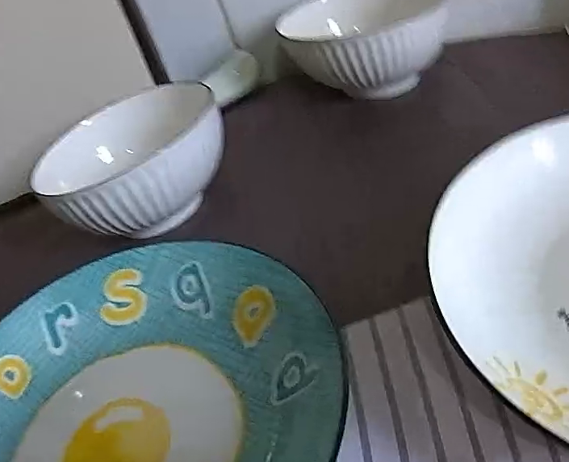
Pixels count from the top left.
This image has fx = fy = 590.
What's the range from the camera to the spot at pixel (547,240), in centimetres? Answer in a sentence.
In camera coordinates, the spot at pixel (547,240) has a depth of 22.8 centimetres.
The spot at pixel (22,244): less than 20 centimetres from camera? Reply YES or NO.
NO
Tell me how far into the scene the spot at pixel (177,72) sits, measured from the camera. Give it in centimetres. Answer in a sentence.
The spot at pixel (177,72) lies at roughly 46.5 centimetres from the camera.
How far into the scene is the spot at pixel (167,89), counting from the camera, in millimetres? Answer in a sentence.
In camera coordinates, the spot at pixel (167,89) has a depth of 370 millimetres.
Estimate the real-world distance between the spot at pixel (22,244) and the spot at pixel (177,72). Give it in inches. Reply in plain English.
Straight-line distance, the spot at pixel (22,244) to the spot at pixel (177,72): 7.2 inches.
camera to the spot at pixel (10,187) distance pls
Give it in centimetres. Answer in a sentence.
Relative to the camera, the spot at pixel (10,187) sits at a depth of 43.7 centimetres.
